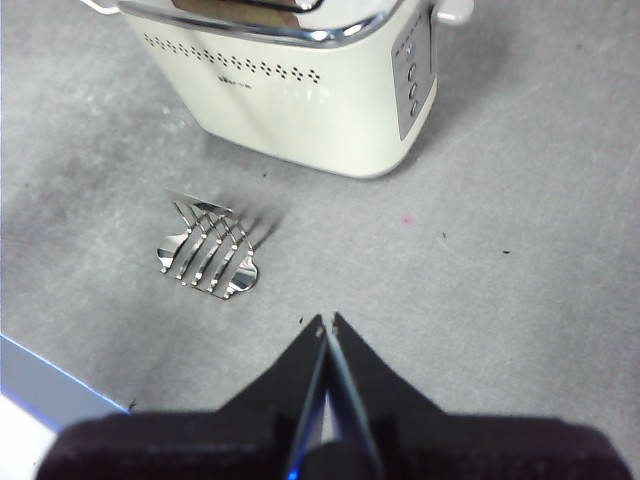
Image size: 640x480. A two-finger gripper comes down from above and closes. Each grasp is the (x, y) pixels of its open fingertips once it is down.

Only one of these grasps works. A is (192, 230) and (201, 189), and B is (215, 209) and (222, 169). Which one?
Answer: A

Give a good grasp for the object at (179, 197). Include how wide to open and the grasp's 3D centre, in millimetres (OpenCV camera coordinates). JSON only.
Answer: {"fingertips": [[189, 220], [205, 198]], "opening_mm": 26, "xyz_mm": [-127, -28, 439]}

